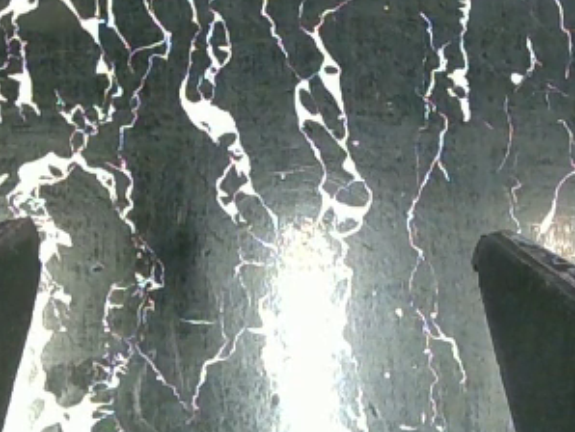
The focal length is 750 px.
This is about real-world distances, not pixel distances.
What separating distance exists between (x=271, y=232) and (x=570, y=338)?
25.0 cm

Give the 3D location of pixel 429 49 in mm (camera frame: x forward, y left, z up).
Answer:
(374, -71, 84)

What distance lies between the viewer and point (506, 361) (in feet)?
0.46

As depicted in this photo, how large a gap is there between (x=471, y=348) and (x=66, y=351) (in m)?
0.19

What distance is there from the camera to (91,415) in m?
0.34

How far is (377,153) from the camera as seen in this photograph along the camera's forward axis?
0.37m

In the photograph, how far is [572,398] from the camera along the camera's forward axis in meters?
0.11

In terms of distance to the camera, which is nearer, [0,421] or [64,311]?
[0,421]

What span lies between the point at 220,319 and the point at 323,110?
110mm

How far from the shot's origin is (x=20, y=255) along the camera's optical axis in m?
0.13

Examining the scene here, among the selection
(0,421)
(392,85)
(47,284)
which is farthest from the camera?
(392,85)

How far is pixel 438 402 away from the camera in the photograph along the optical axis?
0.37 metres

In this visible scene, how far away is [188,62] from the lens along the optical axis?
13.88 inches

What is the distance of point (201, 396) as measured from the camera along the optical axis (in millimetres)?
350

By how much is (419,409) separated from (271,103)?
0.533 feet

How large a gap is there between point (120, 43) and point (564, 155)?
22.9 centimetres

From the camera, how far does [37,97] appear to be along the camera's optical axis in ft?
1.11

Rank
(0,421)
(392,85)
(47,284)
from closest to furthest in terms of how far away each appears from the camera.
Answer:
(0,421)
(47,284)
(392,85)

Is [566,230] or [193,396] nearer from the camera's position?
[193,396]

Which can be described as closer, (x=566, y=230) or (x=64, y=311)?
(x=64, y=311)

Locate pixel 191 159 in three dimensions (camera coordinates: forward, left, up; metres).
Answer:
(0.352, 0.045, 0.027)

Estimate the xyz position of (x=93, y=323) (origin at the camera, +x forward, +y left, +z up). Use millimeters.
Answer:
(342, 87, -48)

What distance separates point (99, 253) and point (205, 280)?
5.0 cm
